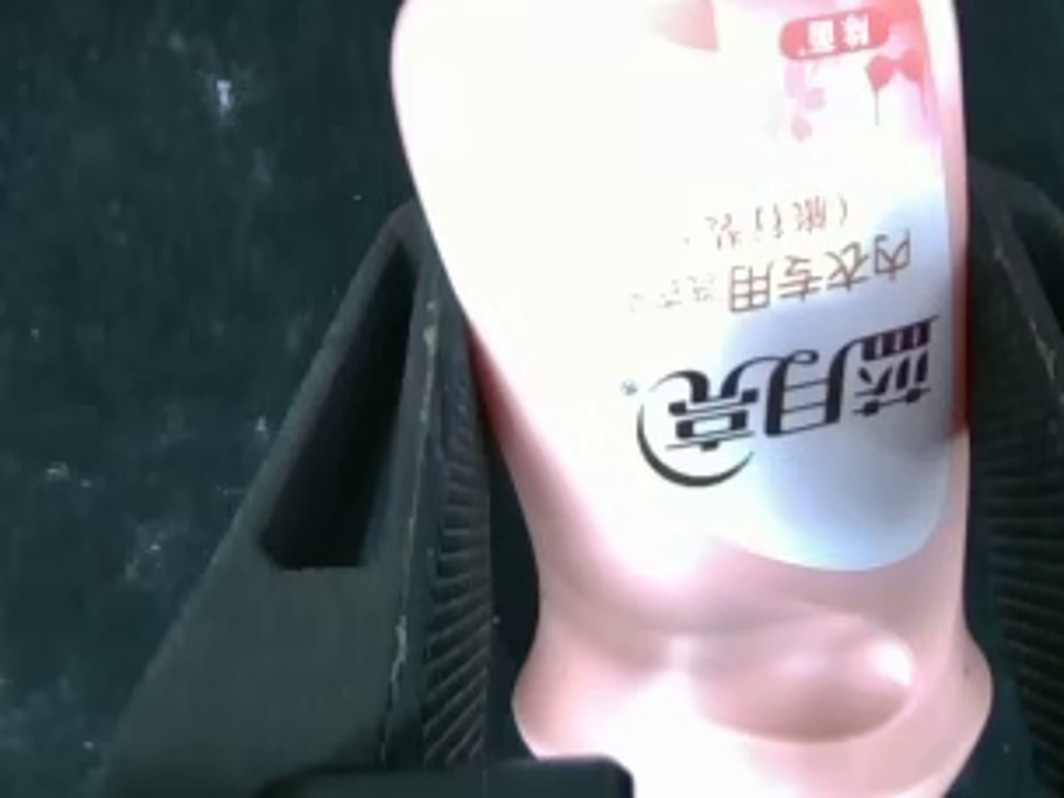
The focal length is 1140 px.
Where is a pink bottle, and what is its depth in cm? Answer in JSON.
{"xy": [680, 96], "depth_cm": 9.2}
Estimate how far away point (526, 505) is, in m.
0.108
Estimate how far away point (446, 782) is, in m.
0.062
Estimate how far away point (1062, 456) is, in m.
0.084
